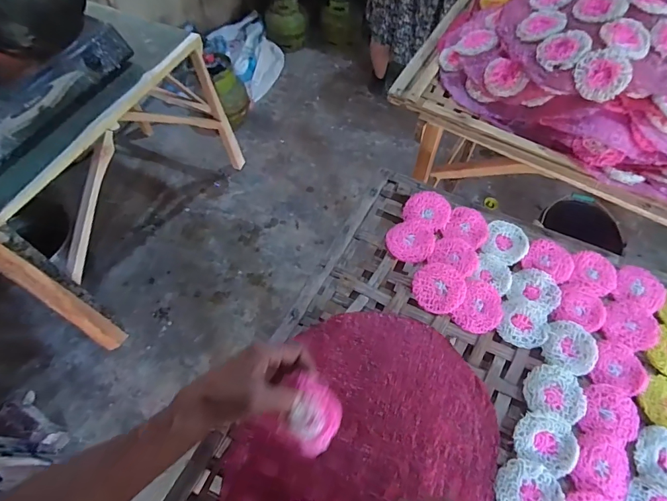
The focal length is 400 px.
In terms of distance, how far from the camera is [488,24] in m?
0.763

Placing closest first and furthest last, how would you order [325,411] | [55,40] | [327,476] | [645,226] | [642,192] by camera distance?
[325,411]
[327,476]
[642,192]
[55,40]
[645,226]

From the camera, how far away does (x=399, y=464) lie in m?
0.478

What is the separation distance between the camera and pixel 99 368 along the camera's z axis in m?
1.524

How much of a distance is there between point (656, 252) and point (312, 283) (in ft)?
5.701

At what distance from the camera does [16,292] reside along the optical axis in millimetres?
1485

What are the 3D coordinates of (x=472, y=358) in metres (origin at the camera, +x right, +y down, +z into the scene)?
(0.199, 0.153, 0.551)

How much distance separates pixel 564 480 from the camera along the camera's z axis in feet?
1.520

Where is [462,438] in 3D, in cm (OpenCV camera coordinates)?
(16.4, 23.9, 49.1)

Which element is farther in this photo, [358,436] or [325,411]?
[358,436]

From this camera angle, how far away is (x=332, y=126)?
2.010 meters

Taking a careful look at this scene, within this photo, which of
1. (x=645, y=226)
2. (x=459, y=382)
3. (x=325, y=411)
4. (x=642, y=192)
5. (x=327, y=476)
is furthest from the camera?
(x=645, y=226)

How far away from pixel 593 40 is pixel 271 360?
701 millimetres

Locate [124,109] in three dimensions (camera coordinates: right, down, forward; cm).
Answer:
(-63.1, -42.6, 123.8)

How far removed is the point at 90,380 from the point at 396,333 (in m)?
1.419

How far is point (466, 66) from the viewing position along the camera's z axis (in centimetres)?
74.1

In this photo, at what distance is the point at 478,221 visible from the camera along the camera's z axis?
65.2 cm

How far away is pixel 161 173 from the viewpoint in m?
1.838

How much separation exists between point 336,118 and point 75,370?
1.573 metres

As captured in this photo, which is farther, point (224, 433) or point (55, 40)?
point (55, 40)

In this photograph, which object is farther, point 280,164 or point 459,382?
point 280,164

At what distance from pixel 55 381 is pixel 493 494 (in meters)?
1.574

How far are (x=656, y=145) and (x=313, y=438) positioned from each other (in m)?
0.670
